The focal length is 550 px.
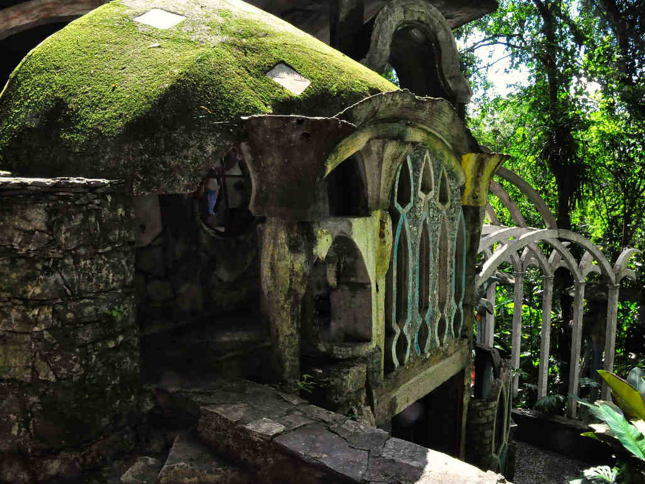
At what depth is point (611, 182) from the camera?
12.5 meters

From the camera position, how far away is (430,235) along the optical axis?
531cm

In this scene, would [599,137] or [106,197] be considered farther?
[599,137]

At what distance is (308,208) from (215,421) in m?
1.39

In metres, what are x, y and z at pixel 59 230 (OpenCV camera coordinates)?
(-1.34, -0.06, 2.81)

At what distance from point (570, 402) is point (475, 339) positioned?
6.19ft

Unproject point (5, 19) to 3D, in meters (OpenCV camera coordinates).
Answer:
(-2.80, -1.96, 4.86)

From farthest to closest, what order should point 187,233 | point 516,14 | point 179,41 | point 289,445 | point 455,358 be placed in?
point 516,14
point 455,358
point 187,233
point 179,41
point 289,445

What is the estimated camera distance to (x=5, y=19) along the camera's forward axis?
4.85m

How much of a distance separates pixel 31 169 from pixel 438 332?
13.1 feet

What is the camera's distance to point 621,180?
1171 centimetres

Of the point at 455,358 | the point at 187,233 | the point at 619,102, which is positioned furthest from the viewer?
the point at 619,102

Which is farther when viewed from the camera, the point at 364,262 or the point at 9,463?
the point at 364,262

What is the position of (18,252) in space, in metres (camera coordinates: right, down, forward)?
(-1.53, 0.05, 2.77)

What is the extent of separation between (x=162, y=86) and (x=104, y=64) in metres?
0.56

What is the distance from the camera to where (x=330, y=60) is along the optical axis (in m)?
4.38

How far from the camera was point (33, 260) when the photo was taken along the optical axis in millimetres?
2780

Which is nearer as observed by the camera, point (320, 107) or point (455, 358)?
point (320, 107)

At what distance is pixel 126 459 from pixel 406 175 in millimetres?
3144

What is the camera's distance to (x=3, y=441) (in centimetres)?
291

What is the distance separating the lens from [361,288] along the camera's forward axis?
14.4ft

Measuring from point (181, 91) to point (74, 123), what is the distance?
692mm

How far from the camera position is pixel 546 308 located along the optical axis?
28.9ft
